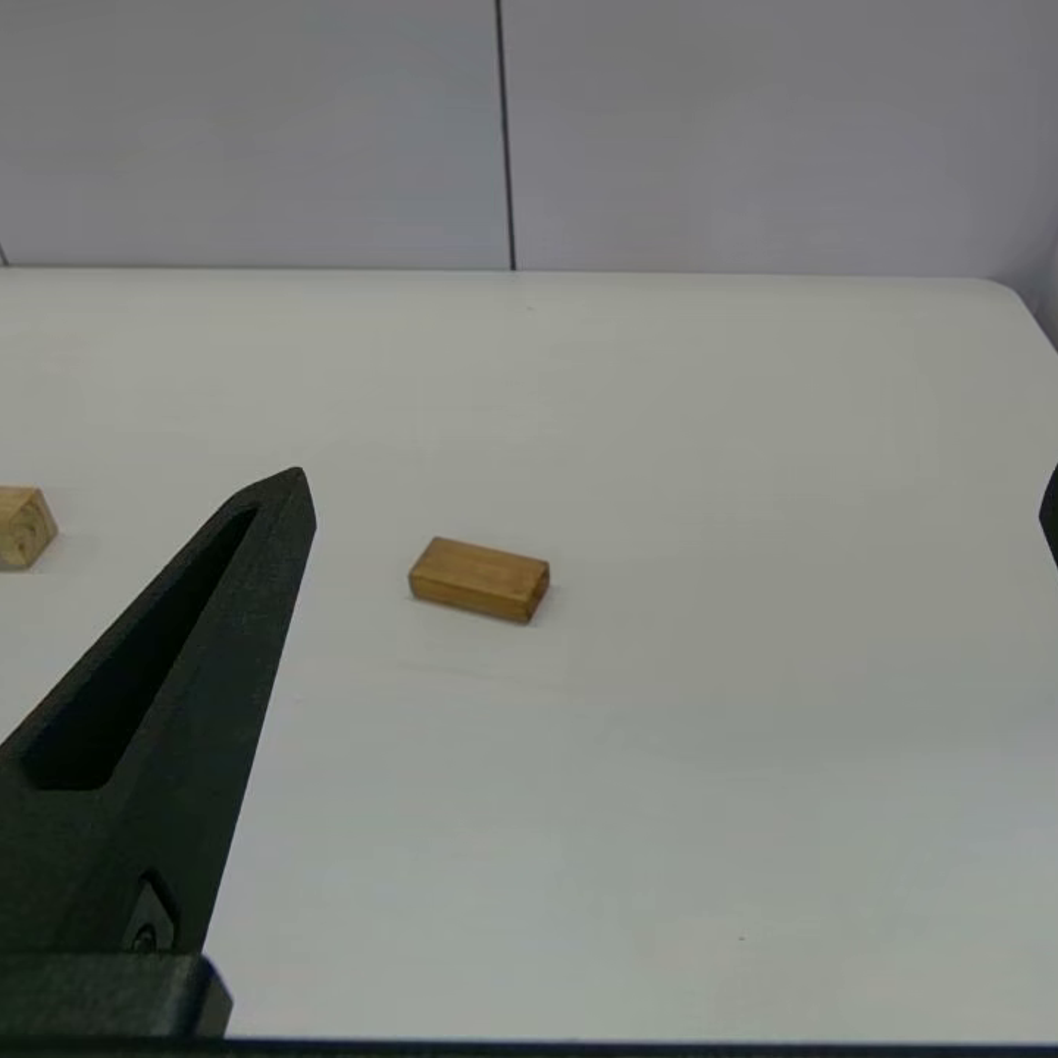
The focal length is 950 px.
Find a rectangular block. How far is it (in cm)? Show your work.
Location: (490, 582)
Edges: (416, 564), (543, 594)
Size in the image = sqrt((543 - 416)^2 + (594 - 564)^2) = 130 px
Real size: about 5.8 cm
Depth = focal length * real size / size in the image = 950 * 5.8 / 130 = 42.4 cm
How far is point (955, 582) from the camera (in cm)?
42.0
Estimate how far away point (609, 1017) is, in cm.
27.4
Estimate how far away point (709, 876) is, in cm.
30.9
